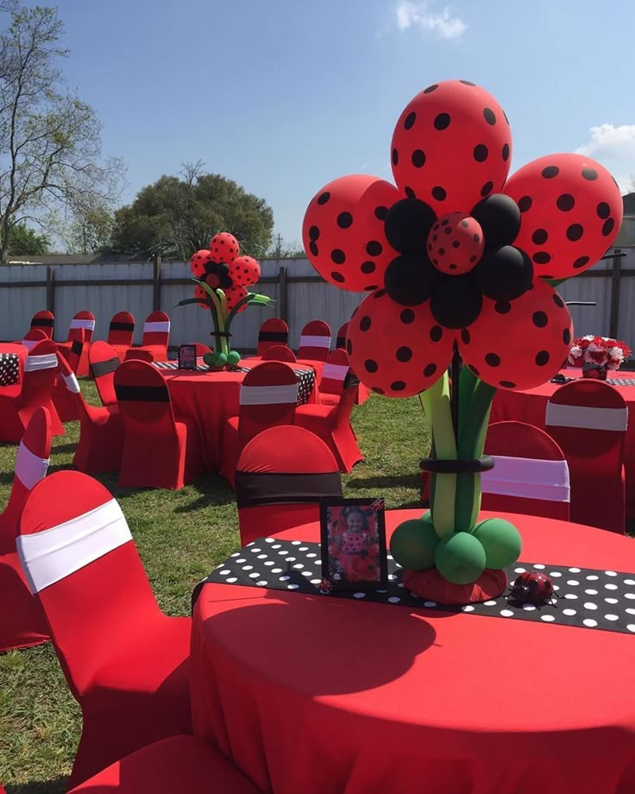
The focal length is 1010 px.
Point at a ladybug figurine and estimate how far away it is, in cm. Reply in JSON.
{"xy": [533, 589], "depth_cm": 232.9}
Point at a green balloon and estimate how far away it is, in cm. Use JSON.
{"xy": [499, 542], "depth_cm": 236.1}
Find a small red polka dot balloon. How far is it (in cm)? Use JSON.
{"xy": [565, 212], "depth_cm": 213.1}
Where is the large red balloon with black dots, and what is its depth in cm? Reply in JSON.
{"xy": [451, 146], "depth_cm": 213.5}
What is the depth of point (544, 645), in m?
2.149
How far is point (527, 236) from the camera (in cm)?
217.6
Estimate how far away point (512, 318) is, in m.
2.140
